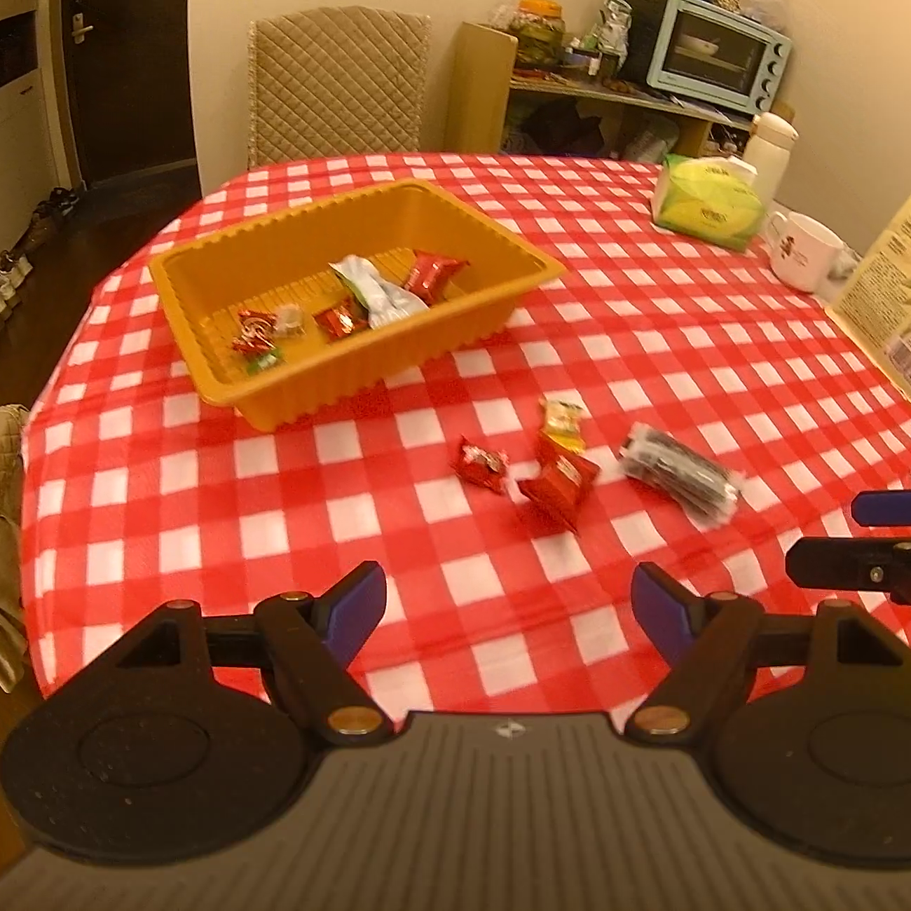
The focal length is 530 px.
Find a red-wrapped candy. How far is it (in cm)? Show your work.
Position in the image: (481, 466)
Endpoints: (457, 456), (506, 475)
Size in pixels = √((506 - 457)² + (475 - 456)²) = 53 px
Real size ≈ 3.3 cm
Depth = focal length · real size / size in pixels = 530 · 3.3 / 53 = 33.0 cm
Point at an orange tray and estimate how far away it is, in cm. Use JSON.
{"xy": [271, 261], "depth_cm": 40.6}
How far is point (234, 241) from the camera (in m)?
0.374
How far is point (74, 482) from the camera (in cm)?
26.8
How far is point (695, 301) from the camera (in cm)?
51.9
